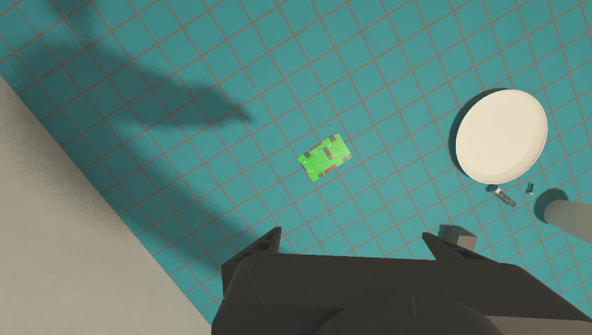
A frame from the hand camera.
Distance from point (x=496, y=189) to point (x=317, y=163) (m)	0.34
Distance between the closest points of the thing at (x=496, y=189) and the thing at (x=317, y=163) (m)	0.28
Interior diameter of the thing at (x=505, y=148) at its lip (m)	0.16
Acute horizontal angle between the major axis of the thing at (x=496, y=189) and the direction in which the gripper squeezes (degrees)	34
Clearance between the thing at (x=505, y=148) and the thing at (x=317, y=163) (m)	0.18
